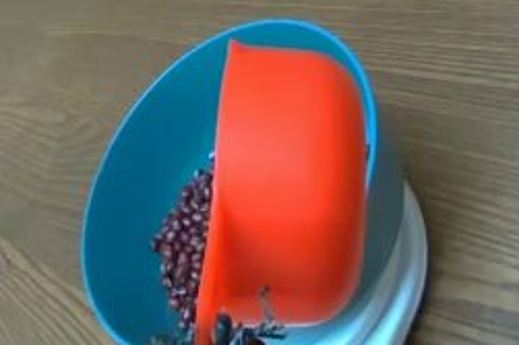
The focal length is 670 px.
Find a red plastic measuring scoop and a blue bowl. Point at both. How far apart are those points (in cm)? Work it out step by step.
Red plastic measuring scoop: pixel (288, 151), depth ≈ 12.6 cm
Blue bowl: pixel (160, 147), depth ≈ 37.8 cm
Difference in the image plane ≈ 4.9 cm
Depth difference = 37.8 - 12.6 = 25.2 cm
Straight-line distance = √(difference in the image plane² + depth difference²) = √(4.9² + 25.2²) = 25.7 cm
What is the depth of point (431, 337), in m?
0.314
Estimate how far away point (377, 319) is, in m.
0.303
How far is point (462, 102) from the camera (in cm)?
36.8
